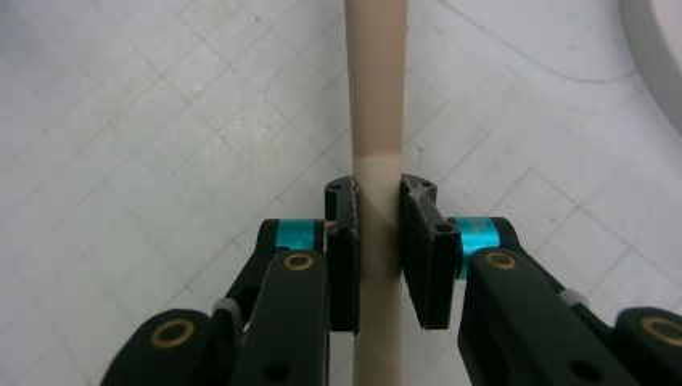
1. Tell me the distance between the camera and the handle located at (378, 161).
Close to 8.5 cm.
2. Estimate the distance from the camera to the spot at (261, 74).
14.6 cm or so.
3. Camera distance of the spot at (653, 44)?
About 12.0 cm.
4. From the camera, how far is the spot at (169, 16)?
The depth is 16.0 cm.
